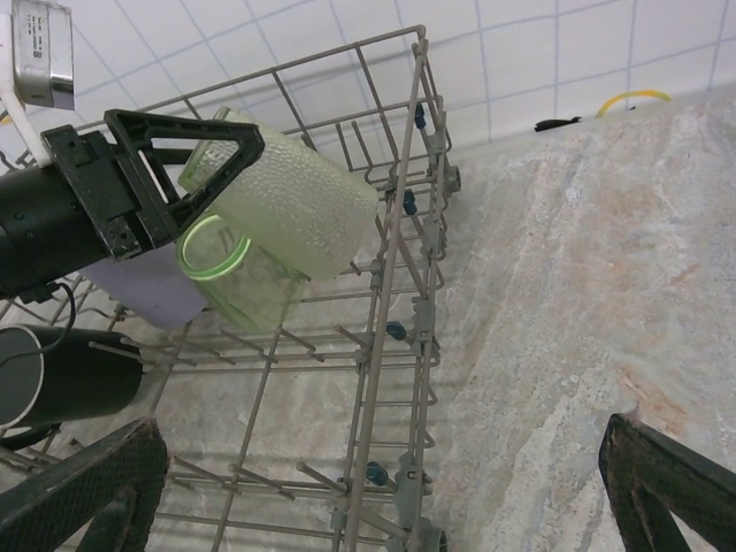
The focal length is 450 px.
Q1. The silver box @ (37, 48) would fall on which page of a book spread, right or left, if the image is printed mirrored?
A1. right

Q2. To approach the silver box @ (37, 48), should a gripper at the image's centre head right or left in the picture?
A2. left

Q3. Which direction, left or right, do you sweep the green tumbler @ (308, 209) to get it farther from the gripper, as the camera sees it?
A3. left

